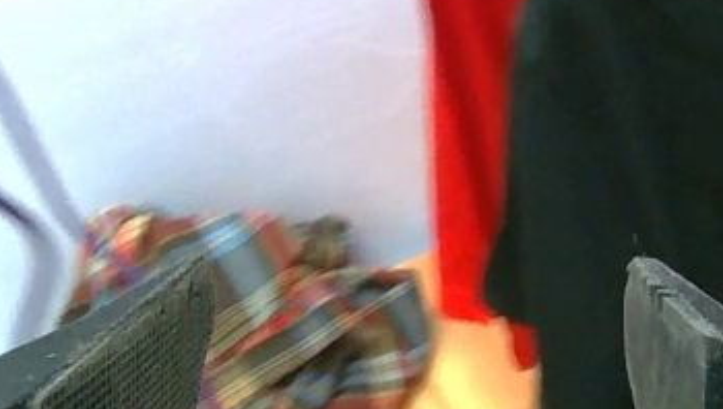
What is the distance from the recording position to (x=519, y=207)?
1.314 ft

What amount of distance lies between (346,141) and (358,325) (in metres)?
0.203

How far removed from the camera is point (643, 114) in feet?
1.227

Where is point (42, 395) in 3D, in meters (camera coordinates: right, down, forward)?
(-0.031, 0.019, 0.092)

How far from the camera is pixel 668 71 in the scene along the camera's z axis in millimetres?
364

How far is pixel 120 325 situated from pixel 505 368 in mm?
592

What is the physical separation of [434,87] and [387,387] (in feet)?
0.870

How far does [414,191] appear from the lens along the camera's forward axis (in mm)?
853

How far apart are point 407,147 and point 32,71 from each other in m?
0.325

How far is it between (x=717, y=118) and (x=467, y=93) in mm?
141

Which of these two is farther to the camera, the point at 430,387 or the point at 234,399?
the point at 430,387

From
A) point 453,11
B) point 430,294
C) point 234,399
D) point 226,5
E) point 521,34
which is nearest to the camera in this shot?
point 521,34

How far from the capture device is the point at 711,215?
0.416 metres

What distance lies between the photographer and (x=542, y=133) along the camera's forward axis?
1.214 feet

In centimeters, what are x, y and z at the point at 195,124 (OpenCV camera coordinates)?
(-13.8, -6.8, 76.8)

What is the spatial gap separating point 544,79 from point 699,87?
0.235ft

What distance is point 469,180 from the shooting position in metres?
0.496

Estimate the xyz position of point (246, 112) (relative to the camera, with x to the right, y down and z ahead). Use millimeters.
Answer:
(-96, -80, 776)

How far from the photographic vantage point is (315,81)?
2.560 ft

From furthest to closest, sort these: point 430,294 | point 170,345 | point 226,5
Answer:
point 430,294 > point 226,5 > point 170,345

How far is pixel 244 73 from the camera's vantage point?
762mm

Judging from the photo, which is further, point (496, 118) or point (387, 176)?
point (387, 176)

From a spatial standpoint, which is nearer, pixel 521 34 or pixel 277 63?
pixel 521 34
